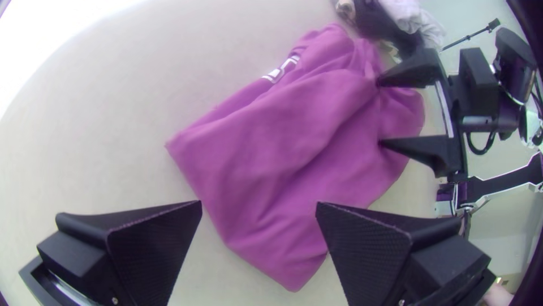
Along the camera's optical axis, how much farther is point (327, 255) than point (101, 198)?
Roughly 2.6 inches.
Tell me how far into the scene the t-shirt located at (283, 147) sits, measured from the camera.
Roughly 5.3 inches.
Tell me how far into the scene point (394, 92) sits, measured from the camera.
Roughly 8.0 inches.
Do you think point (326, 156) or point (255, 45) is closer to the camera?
Point (326, 156).
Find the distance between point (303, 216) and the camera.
Roughly 5.3 inches.
